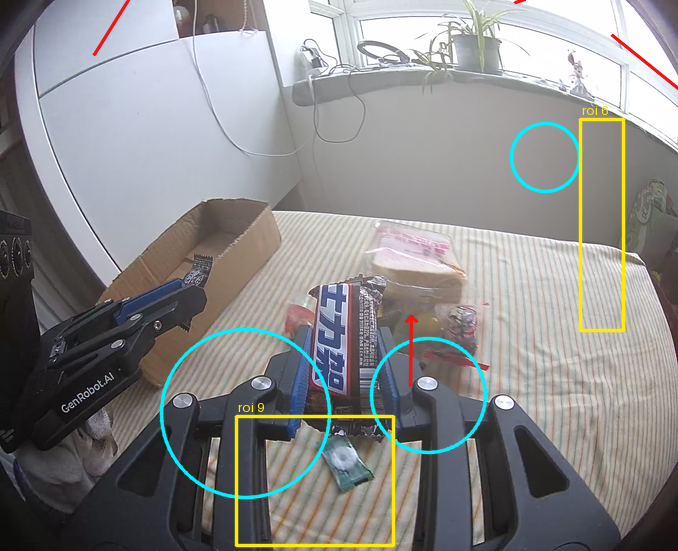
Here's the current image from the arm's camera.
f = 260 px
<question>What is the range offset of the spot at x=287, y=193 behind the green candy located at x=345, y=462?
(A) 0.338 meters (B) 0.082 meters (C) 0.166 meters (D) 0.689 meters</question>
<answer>D</answer>
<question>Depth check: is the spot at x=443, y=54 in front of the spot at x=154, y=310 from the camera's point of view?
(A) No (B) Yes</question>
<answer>A</answer>
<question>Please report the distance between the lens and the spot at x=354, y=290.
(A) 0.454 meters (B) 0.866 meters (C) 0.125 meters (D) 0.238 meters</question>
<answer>C</answer>
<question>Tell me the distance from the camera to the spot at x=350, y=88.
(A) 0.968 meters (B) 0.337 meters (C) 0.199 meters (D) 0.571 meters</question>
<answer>D</answer>
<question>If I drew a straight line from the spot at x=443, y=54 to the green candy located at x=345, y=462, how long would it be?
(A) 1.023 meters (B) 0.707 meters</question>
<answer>B</answer>
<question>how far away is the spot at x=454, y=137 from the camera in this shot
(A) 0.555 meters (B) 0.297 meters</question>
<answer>A</answer>
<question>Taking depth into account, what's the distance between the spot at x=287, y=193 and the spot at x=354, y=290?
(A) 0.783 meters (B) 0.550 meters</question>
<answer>A</answer>
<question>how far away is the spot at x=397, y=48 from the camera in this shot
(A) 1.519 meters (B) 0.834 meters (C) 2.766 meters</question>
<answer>B</answer>
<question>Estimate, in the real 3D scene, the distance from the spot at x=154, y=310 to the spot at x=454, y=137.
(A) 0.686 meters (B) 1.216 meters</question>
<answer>A</answer>
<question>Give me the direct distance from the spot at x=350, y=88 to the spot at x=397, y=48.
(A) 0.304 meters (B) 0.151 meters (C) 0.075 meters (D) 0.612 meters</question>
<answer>D</answer>
